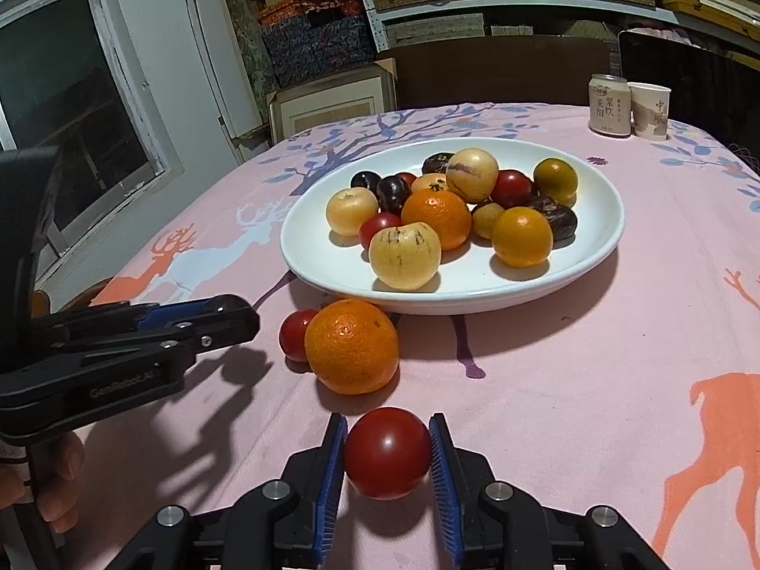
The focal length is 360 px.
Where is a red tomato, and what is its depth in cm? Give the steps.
Pixel: (297, 334)
Edge pixels: (290, 360), (300, 310)
Span in pixels = √((300 - 290)² + (360 - 310)²) = 51 px
Actual span ≈ 2.8 cm
Depth = focal length × actual span / span in pixels = 360 × 2.8 / 51 = 19.8 cm
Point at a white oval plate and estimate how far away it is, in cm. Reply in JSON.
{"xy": [588, 264], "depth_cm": 15.8}
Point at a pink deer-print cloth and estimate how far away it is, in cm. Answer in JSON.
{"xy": [675, 345], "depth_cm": 14.9}
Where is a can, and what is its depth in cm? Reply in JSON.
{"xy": [610, 104], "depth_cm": 34.3}
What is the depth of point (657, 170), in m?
0.288
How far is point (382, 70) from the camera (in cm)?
111.6
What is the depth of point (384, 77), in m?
1.129
